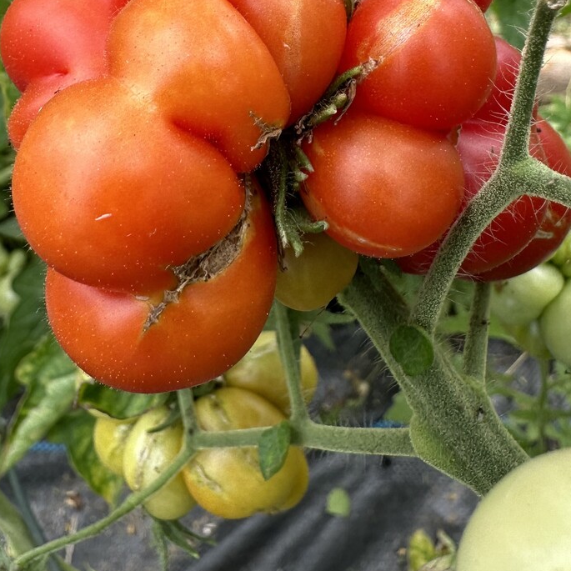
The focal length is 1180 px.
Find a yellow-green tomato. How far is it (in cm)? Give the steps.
Pixel: (241, 464)
Endpoints: (219, 389), (259, 512)
Size in the image = √((259 - 219)² + (512 - 389)²) = 129 px
Physical size ≈ 3.5 cm
Distance = focal length × physical size / size in the image = 1180 × 3.5 / 129 = 32.0 cm
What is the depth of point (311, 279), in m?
0.238
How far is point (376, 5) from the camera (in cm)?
22.4
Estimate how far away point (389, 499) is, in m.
0.447
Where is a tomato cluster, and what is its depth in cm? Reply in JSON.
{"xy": [240, 86], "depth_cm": 20.3}
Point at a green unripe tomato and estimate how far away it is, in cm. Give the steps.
Pixel: (154, 463)
Endpoints: (143, 413), (169, 519)
Size in the image = √((169 - 143)² + (519 - 413)²) = 109 px
Physical size ≈ 3.0 cm
Distance = focal length × physical size / size in the image = 1180 × 3.0 / 109 = 32.5 cm
